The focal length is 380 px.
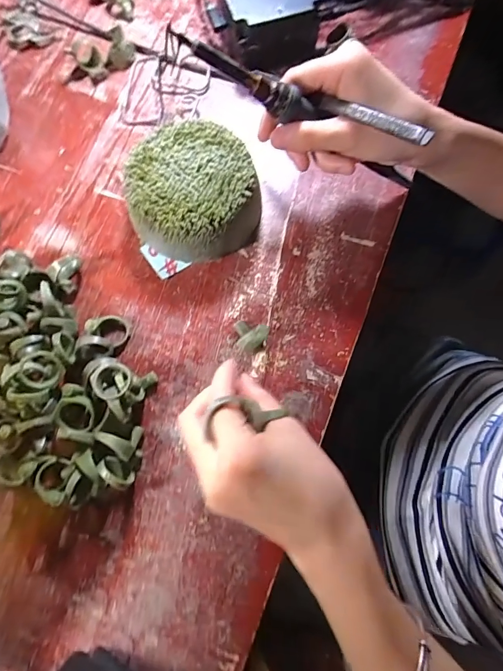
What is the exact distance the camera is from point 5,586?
0.850ft

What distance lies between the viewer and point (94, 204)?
13.27 inches

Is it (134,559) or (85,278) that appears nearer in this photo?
(134,559)

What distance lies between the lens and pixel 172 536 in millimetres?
267

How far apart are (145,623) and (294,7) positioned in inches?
19.22

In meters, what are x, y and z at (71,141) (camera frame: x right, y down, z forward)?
(-0.166, -0.179, 0.352)

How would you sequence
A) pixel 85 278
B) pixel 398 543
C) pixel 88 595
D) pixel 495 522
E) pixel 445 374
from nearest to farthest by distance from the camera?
pixel 495 522
pixel 88 595
pixel 85 278
pixel 398 543
pixel 445 374

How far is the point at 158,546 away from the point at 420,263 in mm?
906

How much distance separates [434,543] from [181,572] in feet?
0.717

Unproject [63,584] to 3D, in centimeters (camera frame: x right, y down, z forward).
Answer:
(-12.8, 16.9, 26.0)

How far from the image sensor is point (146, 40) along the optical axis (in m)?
0.381

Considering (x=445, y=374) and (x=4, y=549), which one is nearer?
(x=4, y=549)

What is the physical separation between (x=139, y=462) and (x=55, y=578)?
0.091 metres

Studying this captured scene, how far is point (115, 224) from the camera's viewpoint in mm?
330

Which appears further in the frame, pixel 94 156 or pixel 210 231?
pixel 94 156

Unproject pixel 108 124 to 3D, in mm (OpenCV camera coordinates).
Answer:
(-133, -197, 356)

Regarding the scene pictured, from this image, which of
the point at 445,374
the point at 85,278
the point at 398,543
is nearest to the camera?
the point at 85,278

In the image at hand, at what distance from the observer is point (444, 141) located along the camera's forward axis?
0.836 ft

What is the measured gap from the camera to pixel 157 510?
27.2 centimetres

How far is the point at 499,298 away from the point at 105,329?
957 mm

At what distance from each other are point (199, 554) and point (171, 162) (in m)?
0.287

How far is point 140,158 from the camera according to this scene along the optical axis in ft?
0.978

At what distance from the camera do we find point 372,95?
24.8cm
